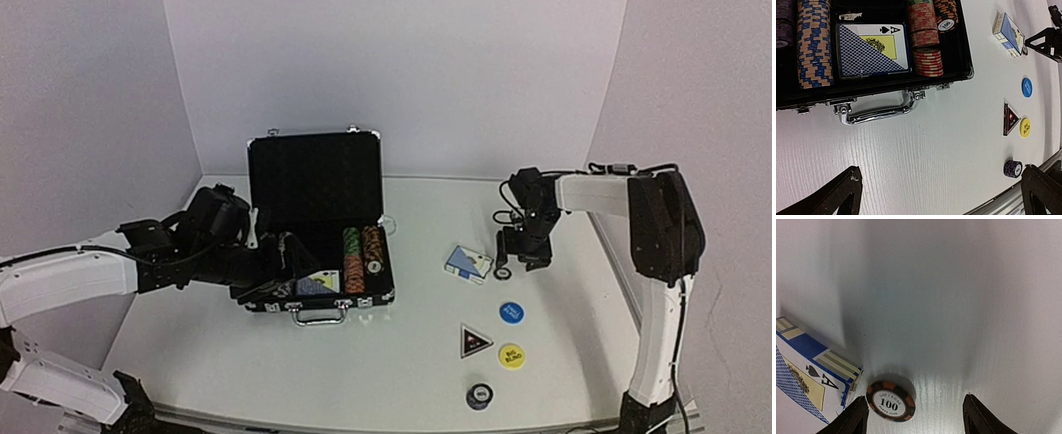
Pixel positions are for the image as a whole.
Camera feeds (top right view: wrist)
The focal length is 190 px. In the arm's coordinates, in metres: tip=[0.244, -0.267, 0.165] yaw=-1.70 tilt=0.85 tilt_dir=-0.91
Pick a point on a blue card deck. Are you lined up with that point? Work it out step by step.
Blue card deck: pixel (872, 49)
Spot straight below the gripper: (861, 136)
Offset right in the picture ≈ 0.002 m
Offset up in the picture ≈ 0.106 m
Picture right, in the arm's axes = (cos(yaw), sin(yaw)) = (cos(-1.70), sin(-1.70)) = (-0.129, -0.992)
Picture up, in the arm's axes = (-sin(yaw), cos(yaw)) = (0.992, -0.129)
Move = offset right × picture right + offset up × picture up = 0.002 × (-0.129, -0.992) + 0.106 × (0.992, -0.129) = (0.105, -0.016) m
Target = tip + move = (0.244, -0.267) + (0.105, -0.016) = (0.349, -0.283) m
Distance to move = √(0.105² + (-0.016)²) = 0.106 m
Lined up (within 0.02 m)? 0.106 ≥ 0.02, so no
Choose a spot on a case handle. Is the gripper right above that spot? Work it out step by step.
Case handle: pixel (876, 113)
Spot straight below the gripper: (861, 136)
Offset right in the picture ≈ 0.017 m
Offset up in the picture ≈ 0.029 m
Picture right, in the arm's axes = (cos(yaw), sin(yaw)) = (cos(-1.70), sin(-1.70)) = (-0.129, -0.992)
Picture up, in the arm's axes = (-sin(yaw), cos(yaw)) = (0.992, -0.129)
Move = offset right × picture right + offset up × picture up = 0.017 × (-0.129, -0.992) + 0.029 × (0.992, -0.129) = (0.027, -0.021) m
Target = tip + move = (0.244, -0.267) + (0.027, -0.021) = (0.271, -0.288) m
Distance to move = √(0.027² + (-0.021)²) = 0.034 m
Lined up (within 0.02 m)? 0.034 ≥ 0.02, so no
